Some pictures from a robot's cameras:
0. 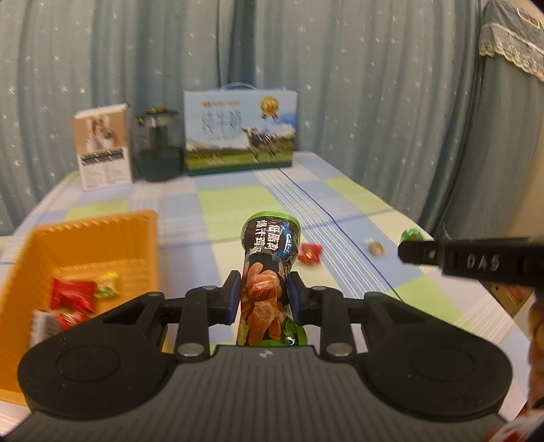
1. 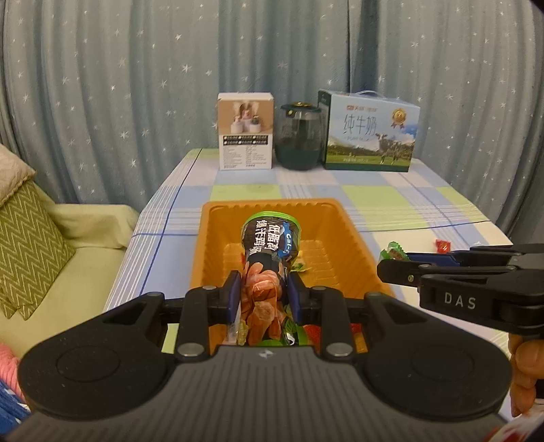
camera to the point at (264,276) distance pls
13.6 cm

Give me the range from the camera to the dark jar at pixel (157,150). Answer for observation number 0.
54.2 cm

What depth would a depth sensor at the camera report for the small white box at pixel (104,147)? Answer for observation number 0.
48.7 cm

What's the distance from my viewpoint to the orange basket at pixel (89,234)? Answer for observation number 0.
29.9 cm

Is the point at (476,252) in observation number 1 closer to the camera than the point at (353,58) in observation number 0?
yes

